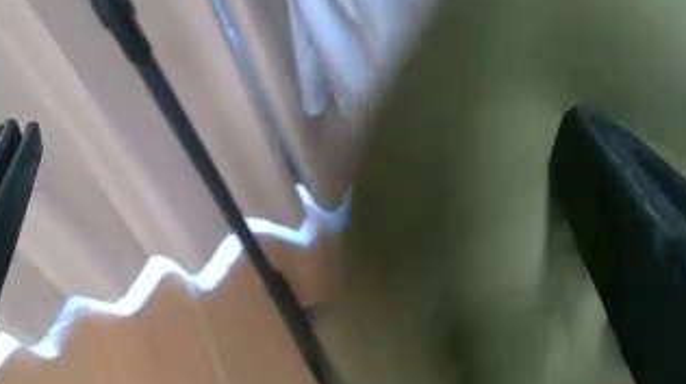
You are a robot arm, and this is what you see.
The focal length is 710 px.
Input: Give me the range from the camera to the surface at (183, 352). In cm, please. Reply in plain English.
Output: The z-distance from the camera to the surface at (183, 352) is 132.0 cm.
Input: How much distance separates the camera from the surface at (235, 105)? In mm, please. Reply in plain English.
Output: The estimated depth of the surface at (235, 105) from the camera is 1089 mm.
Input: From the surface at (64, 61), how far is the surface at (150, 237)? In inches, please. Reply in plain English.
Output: Going straight from the surface at (64, 61) to the surface at (150, 237) covers 19.0 in.
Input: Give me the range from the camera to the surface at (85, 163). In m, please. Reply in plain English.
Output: The surface at (85, 163) has a depth from the camera of 1.136 m.
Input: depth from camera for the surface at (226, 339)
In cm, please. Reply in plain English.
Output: The estimated depth of the surface at (226, 339) from the camera is 131.6 cm.
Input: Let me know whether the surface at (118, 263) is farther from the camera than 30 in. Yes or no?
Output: Yes
